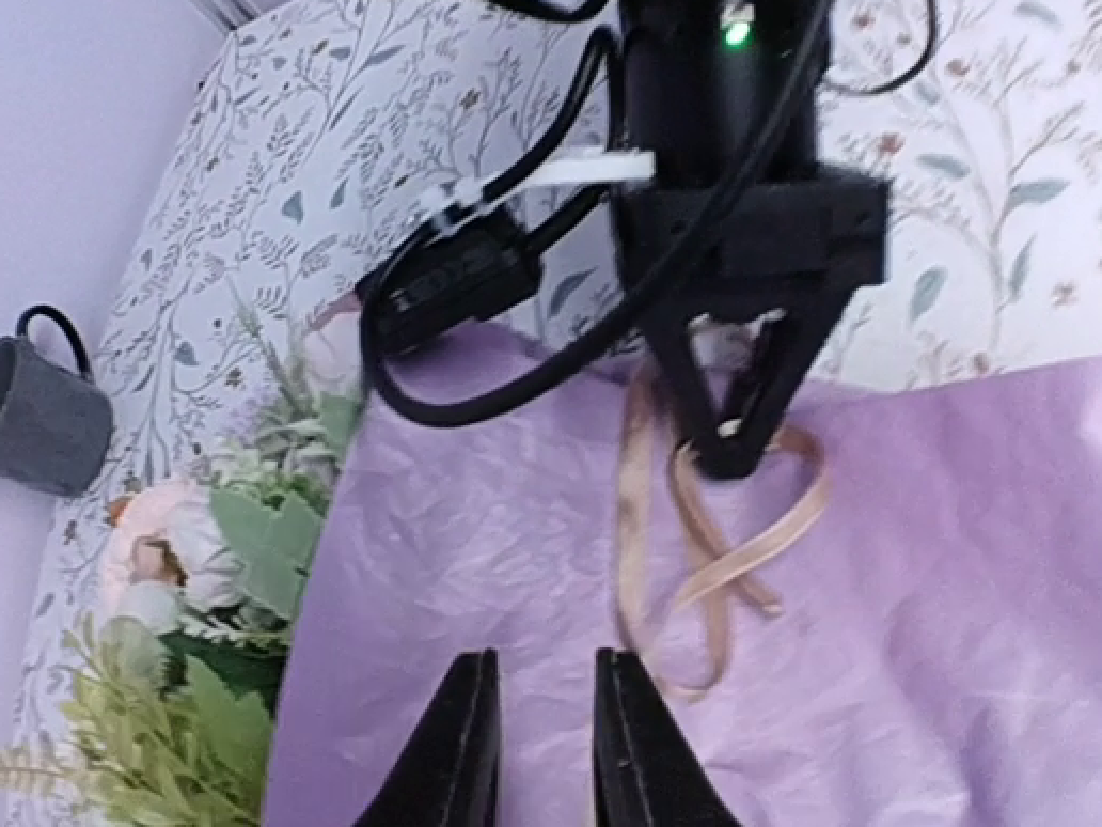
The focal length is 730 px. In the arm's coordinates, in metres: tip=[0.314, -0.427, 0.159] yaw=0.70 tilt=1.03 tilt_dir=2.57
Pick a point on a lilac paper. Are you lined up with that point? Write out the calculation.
Lilac paper: at (1000, 654)
Where the gripper would land, going straight down: (740, 675)
Error right in the picture: about 0.077 m
Error up in the picture: about -0.006 m, after correcting for the viewing angle (in raw pixels, the point is above the landing spot)
Picture right, in the arm's axes = (cos(yaw), sin(yaw)) = (cos(0.70), sin(0.70)) = (0.765, 0.644)
Picture up, in the arm's axes = (-sin(yaw), cos(yaw)) = (-0.644, 0.765)
Move = error right * picture right + error up * picture up = 0.077 * (0.765, 0.644) + (-0.006) * (-0.644, 0.765) = (0.063, 0.045) m
Goal = tip + move = (0.314, -0.427) + (0.063, 0.045) = (0.377, -0.382) m
Distance to move = sqrt(0.063^2 + 0.045^2) = 0.077 m
Lined up (within 0.02 m)? 0.077 >= 0.02, so no
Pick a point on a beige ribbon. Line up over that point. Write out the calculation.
Beige ribbon: at (718, 567)
Where the gripper would land, going straight down: (740, 675)
Error right in the picture: about -0.004 m
Error up in the picture: about 0.034 m
Picture right, in the arm's axes = (cos(yaw), sin(yaw)) = (cos(0.70), sin(0.70)) = (0.765, 0.644)
Picture up, in the arm's axes = (-sin(yaw), cos(yaw)) = (-0.644, 0.765)
Move = error right * picture right + error up * picture up = -0.004 * (0.765, 0.644) + 0.034 * (-0.644, 0.765) = (-0.025, 0.023) m
Goal = tip + move = (0.314, -0.427) + (-0.025, 0.023) = (0.289, -0.404) m
Distance to move = sqrt((-0.025)^2 + 0.023^2) = 0.034 m
Already lined up (within 0.02 m)? 0.034 >= 0.02, so no
